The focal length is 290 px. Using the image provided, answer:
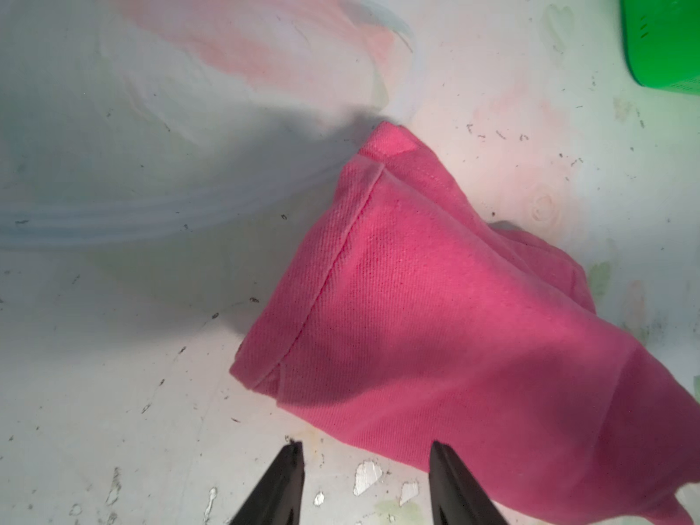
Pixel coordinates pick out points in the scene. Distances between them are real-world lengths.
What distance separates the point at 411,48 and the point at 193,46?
0.448 ft

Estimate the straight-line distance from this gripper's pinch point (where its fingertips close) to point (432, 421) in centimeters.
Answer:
8.5

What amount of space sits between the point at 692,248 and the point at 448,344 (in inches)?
15.23

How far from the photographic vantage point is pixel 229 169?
16.9cm

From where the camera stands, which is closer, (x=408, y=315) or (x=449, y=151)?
(x=408, y=315)

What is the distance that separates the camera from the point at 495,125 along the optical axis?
0.232 metres

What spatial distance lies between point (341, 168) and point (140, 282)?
0.406ft

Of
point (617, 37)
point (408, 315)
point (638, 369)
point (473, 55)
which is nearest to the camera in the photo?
point (408, 315)

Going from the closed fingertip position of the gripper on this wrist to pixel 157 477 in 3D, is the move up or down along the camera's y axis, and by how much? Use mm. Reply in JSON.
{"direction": "down", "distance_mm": 47}

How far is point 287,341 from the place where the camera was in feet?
0.422

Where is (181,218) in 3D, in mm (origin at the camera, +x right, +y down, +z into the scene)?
(-88, -21, 160)

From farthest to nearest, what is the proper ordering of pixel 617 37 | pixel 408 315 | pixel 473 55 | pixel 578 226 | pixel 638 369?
pixel 617 37 > pixel 578 226 > pixel 473 55 > pixel 638 369 > pixel 408 315

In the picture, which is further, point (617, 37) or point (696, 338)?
point (696, 338)

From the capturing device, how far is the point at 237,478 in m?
0.160

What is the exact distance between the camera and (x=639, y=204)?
0.289 metres

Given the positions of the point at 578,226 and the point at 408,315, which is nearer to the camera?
the point at 408,315

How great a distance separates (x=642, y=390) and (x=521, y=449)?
0.085 meters

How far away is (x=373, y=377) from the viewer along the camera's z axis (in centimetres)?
14.1

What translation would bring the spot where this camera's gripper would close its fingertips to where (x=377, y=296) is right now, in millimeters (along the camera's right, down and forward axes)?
(8, -41, 43)

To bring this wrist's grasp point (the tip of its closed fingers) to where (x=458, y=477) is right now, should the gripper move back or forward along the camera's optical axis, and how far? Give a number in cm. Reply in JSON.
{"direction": "back", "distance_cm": 2.2}

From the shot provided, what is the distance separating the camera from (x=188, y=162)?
163 millimetres

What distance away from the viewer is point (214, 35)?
0.562ft

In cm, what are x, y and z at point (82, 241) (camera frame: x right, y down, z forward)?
(-12.6, -0.9, 14.7)

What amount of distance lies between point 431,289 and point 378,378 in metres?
0.049

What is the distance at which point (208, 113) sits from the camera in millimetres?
168

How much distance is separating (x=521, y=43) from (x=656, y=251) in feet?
0.812

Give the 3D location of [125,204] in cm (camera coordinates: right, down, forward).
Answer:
(-11.1, -2.7, 15.3)
